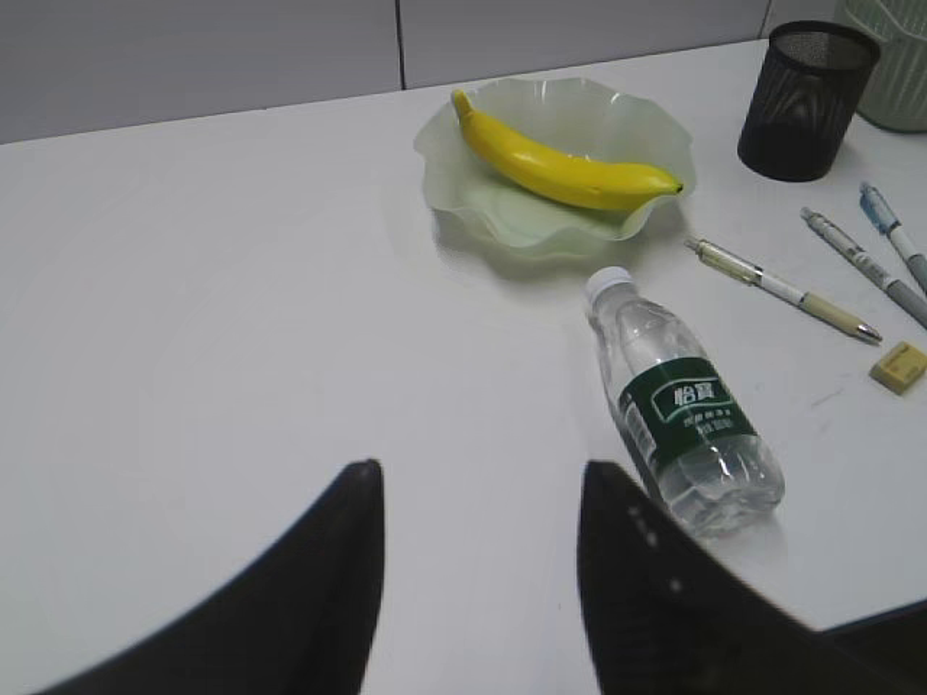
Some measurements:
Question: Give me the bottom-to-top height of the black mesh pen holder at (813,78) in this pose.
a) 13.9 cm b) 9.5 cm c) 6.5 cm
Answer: b

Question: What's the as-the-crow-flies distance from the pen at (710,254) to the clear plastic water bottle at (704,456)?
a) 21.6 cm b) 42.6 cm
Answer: a

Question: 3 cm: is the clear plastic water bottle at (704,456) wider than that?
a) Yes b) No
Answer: a

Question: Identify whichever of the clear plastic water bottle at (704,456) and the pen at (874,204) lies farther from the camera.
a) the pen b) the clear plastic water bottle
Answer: a

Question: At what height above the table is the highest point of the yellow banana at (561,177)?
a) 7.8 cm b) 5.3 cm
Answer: b

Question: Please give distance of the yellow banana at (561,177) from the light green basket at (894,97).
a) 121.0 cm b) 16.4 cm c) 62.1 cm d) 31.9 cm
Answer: d

